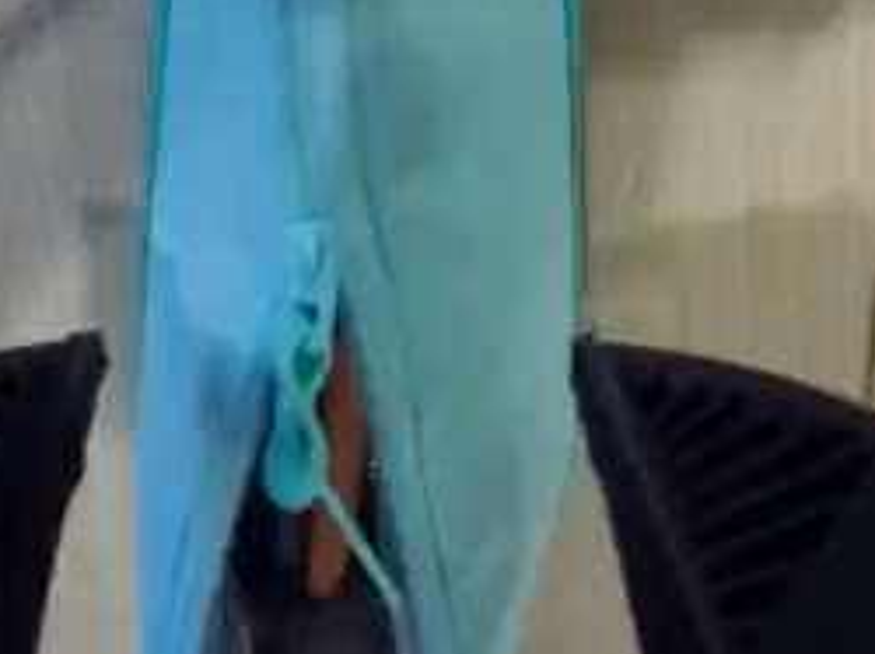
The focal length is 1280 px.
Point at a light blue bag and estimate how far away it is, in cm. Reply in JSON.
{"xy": [362, 85], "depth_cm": 19.5}
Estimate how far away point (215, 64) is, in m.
0.214
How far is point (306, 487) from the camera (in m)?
0.198
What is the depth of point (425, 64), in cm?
20.8
